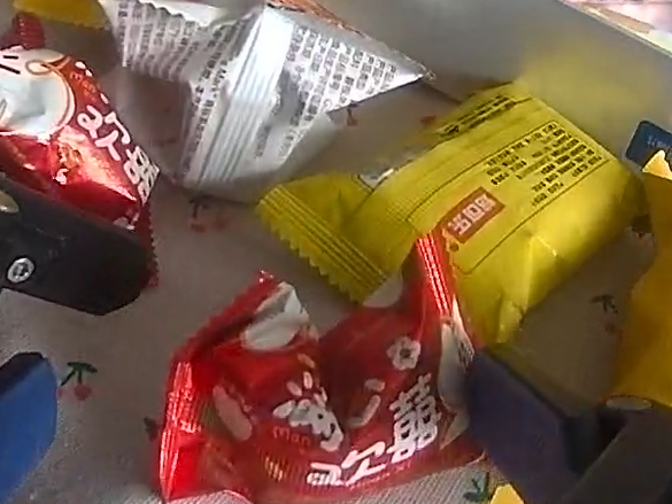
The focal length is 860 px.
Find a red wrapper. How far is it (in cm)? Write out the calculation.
Location: (278, 411)
Opposite edges: (163, 420), (471, 346)
Apparent size = sqrt((471 - 163)^2 + (420 - 346)^2) = 317 px
Physical size: about 5.5 cm
Distance from the camera = focal length * physical size / apparent size = 860 * 5.5 / 317 = 14.9 cm
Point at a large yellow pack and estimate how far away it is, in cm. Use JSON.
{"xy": [527, 199], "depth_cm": 18.7}
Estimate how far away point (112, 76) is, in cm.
20.6
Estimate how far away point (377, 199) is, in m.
0.187
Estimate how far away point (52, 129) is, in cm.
18.5
